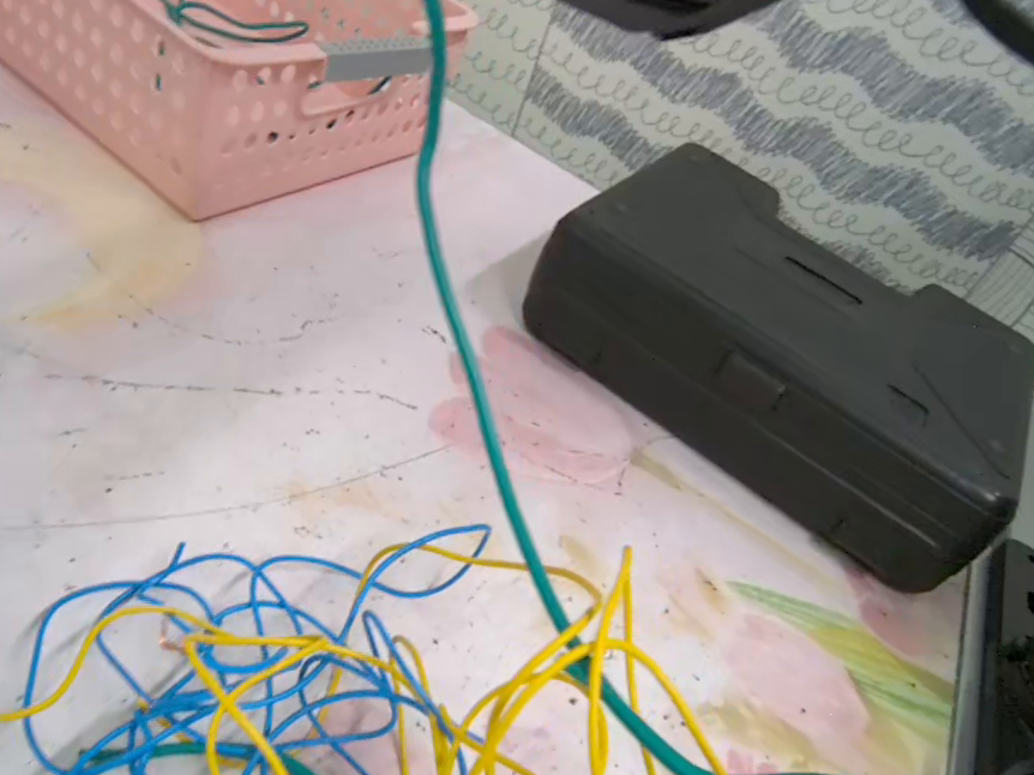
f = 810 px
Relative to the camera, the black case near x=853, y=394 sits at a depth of 35.1 cm.
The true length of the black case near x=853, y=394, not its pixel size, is 22.1 cm.
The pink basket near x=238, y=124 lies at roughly 38.0 cm from the camera.
